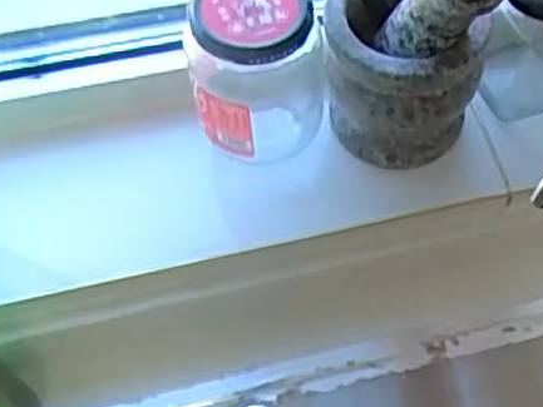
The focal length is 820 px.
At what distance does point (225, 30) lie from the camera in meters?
0.476

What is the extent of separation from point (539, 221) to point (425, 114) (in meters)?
0.155

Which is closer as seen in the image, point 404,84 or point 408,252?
point 404,84

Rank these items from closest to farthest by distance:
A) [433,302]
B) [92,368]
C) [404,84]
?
[404,84] → [92,368] → [433,302]

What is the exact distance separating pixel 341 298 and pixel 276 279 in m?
0.054

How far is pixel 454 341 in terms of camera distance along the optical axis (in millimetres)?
562

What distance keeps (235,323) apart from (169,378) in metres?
0.060

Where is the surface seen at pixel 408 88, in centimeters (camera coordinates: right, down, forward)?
(8.1, -6.8, 48.3)

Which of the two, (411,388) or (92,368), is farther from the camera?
(411,388)

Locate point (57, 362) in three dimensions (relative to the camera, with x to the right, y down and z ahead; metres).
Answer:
(-0.138, 0.105, 0.557)

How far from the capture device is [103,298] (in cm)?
56.7

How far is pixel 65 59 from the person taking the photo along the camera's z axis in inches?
23.01

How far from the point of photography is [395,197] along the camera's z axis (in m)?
0.603

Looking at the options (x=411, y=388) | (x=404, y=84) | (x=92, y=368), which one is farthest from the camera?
(x=411, y=388)

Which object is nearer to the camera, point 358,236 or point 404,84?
point 404,84

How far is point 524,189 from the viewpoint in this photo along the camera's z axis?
58.0cm

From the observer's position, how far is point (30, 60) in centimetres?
57.9

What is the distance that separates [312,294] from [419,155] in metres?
0.138

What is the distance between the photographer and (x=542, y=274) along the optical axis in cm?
61.1

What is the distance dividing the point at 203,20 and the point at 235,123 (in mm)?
65

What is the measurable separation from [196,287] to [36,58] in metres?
0.186

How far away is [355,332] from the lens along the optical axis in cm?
62.9

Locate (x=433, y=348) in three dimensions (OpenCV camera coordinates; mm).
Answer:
(113, 102, 562)
